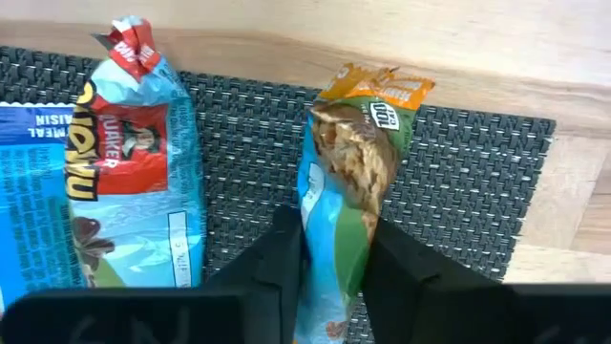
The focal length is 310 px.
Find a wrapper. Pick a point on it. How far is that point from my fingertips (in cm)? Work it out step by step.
Where the fingertips would meet: at (333, 221), depth ≈ 10.9 cm
Wrapper: at (357, 139), depth ≈ 7.7 cm
Forward = object depth - fingertip depth = 7.7 - 10.9 = -3.2 cm
Right of the fingertips ≈ 0.3 cm
Down from the fingertips ≈ -2.6 cm
Total distance = √(forward² + right² + down²) = √((-3.2)² + 0.3² + (-2.6)²) = 4.1 cm
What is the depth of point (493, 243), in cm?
11.3
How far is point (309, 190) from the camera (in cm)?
8.7
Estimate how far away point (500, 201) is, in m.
0.109
